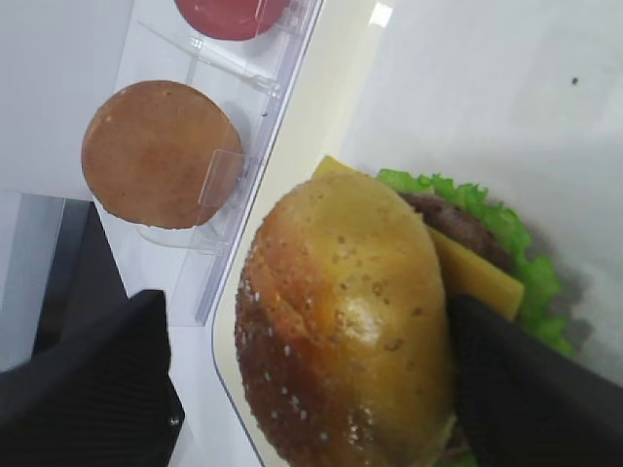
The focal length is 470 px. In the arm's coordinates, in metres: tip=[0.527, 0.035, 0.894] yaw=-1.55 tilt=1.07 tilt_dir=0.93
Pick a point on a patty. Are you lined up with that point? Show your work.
Patty: at (446, 218)
Where the gripper would land if lowered straight down: (312, 316)
Offset right in the image ≈ 0.016 m
Offset up in the image ≈ 0.028 m
Image right, in the arm's axes = (cos(yaw), sin(yaw)) = (cos(-1.55), sin(-1.55)) = (0.021, -1.000)
Image up, in the arm's axes = (-sin(yaw), cos(yaw)) = (1.000, 0.021)
Move = offset right × image right + offset up × image up = 0.016 × (0.021, -1.000) + 0.028 × (1.000, 0.021) = (0.028, -0.015) m
Goal = tip + move = (0.527, 0.035) + (0.028, -0.015) = (0.555, 0.020) m
Distance to move = √(0.028² + (-0.015)²) = 0.032 m
Lined up (within 0.02 m)? 0.032 ≥ 0.02, so no
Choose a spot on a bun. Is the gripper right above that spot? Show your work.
Bun: at (343, 344)
Where the gripper would land if lowered straight down: (312, 316)
Offset right in the image ≈ 0.021 m
Offset up in the image ≈ -0.005 m
Image right, in the arm's axes = (cos(yaw), sin(yaw)) = (cos(-1.55), sin(-1.55)) = (0.021, -1.000)
Image up, in the arm's axes = (-sin(yaw), cos(yaw)) = (1.000, 0.021)
Move = offset right × image right + offset up × image up = 0.021 × (0.021, -1.000) + (-0.005) × (1.000, 0.021) = (-0.005, -0.021) m
Goal = tip + move = (0.527, 0.035) + (-0.005, -0.021) = (0.522, 0.014) m
Distance to move = √((-0.005)² + (-0.021)²) = 0.022 m
Lined up (within 0.02 m)? 0.022 ≥ 0.02, so no
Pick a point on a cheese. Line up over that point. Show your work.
Cheese: at (470, 274)
Where the gripper would land if lowered straight down: (312, 316)
Offset right in the image ≈ 0.026 m
Offset up in the image ≈ 0.010 m
Image right, in the arm's axes = (cos(yaw), sin(yaw)) = (cos(-1.55), sin(-1.55)) = (0.021, -1.000)
Image up, in the arm's axes = (-sin(yaw), cos(yaw)) = (1.000, 0.021)
Move = offset right × image right + offset up × image up = 0.026 × (0.021, -1.000) + 0.010 × (1.000, 0.021) = (0.011, -0.026) m
Goal = tip + move = (0.527, 0.035) + (0.011, -0.026) = (0.538, 0.009) m
Distance to move = √(0.011² + (-0.026)²) = 0.028 m
Lined up before moving (within 0.02 m)? 0.028 ≥ 0.02, so no
